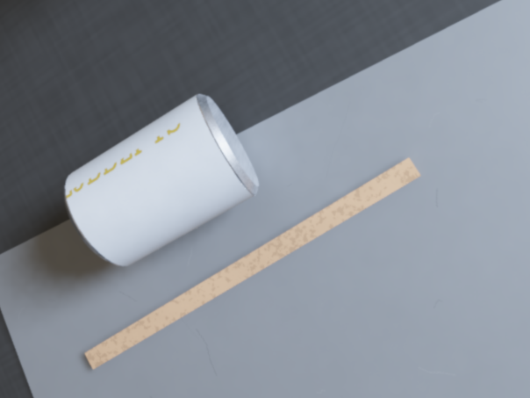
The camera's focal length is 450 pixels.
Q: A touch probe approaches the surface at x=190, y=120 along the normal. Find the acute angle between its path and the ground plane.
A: Roughly 68°.
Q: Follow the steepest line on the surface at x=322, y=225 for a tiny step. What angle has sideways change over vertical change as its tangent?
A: Roughly 90°.
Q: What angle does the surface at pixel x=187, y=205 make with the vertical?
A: Roughly 43°.
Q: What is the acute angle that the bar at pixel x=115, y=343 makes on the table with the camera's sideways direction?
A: Roughly 31°.
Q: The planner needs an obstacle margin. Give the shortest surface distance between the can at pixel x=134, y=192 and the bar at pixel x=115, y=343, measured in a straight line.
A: Roughly 4 cm.
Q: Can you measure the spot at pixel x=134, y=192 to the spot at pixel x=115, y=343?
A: Roughly 14 cm.
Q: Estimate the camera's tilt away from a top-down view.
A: Roughly 11°.
